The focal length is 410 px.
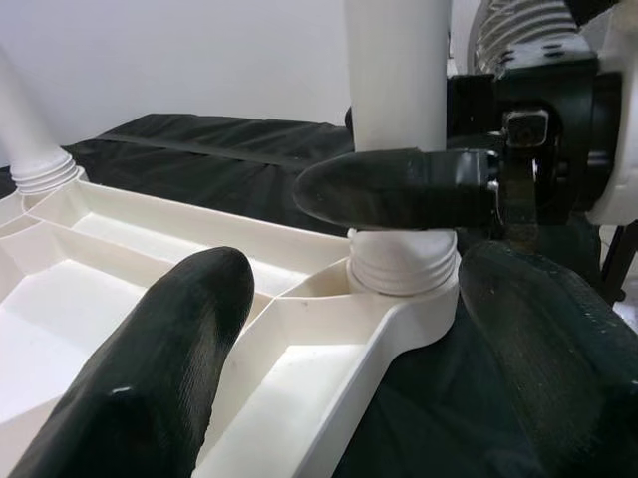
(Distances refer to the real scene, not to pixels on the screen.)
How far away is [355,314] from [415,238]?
5.0 centimetres

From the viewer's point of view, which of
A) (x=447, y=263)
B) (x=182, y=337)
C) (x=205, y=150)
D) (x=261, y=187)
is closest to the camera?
(x=182, y=337)

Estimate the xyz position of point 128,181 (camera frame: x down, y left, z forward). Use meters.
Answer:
(-0.067, 0.211, 0.438)

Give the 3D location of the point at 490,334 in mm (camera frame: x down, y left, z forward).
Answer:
(20, -37, 89)

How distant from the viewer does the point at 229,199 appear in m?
0.365

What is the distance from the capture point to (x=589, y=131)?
11.8 centimetres

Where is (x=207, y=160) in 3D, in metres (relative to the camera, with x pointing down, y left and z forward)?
(-0.092, 0.127, 0.451)

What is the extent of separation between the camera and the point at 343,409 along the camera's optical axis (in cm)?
15.0

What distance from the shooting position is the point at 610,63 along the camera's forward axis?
11.8cm

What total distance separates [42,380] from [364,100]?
206mm

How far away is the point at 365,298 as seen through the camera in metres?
0.182

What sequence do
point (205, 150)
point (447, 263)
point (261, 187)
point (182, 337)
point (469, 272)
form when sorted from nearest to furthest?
point (182, 337)
point (469, 272)
point (447, 263)
point (261, 187)
point (205, 150)

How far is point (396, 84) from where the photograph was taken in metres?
0.126

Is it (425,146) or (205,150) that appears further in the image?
(205,150)

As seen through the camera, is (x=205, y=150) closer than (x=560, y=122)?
No

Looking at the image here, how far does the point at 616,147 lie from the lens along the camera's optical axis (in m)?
0.119

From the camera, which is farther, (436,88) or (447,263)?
(447,263)

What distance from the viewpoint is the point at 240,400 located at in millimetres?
179

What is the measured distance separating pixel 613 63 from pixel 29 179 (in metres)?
0.413

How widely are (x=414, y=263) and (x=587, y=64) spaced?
0.087 metres

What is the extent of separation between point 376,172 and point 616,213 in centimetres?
7.7

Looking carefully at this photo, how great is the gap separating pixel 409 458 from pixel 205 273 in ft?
0.381

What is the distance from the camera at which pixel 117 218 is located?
34.1 cm
